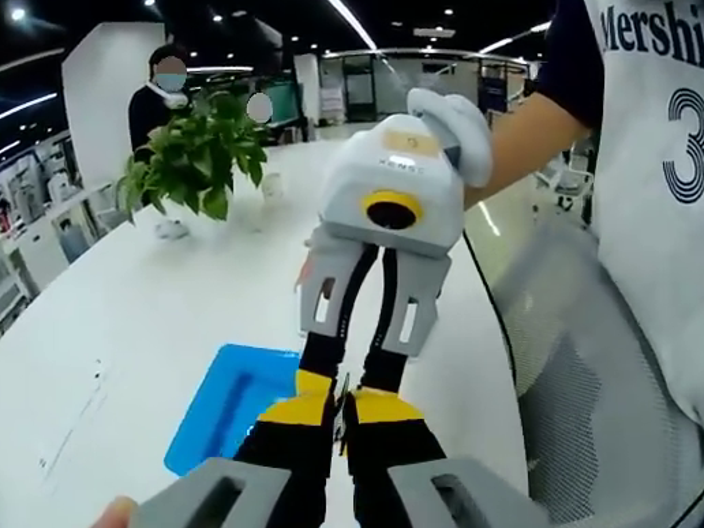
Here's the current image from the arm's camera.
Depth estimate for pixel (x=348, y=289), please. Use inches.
6.7 inches
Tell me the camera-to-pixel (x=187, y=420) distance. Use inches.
8.7 inches
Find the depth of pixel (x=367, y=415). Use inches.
3.5 inches
